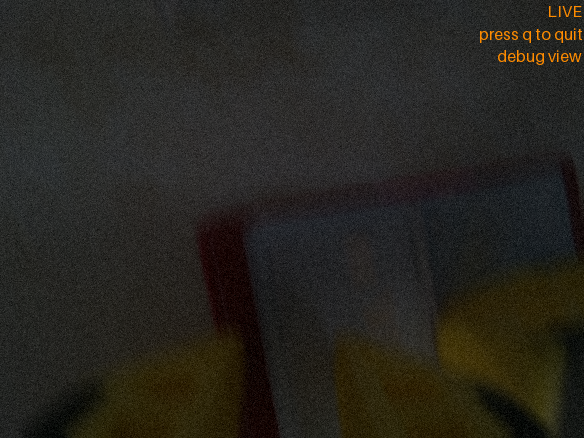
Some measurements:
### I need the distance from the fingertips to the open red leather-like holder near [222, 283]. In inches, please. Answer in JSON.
{"answer_in": 1.0}

